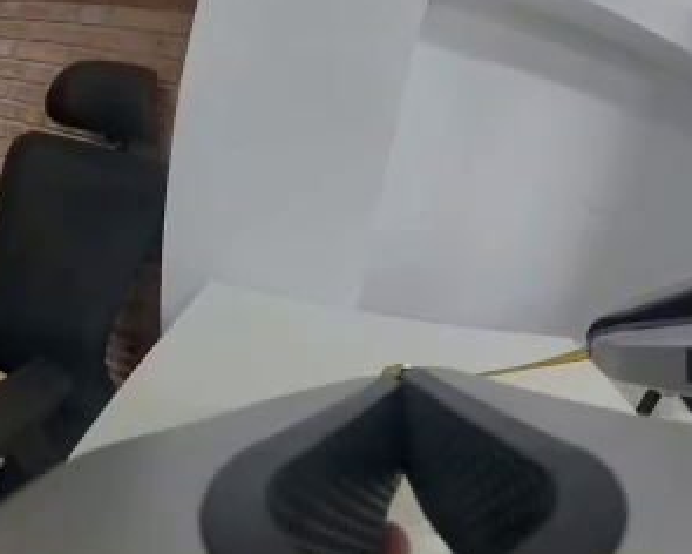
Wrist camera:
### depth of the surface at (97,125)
The surface at (97,125) sits about 66 cm away.

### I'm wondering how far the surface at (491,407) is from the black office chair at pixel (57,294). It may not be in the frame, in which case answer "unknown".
Roughly 81 cm.

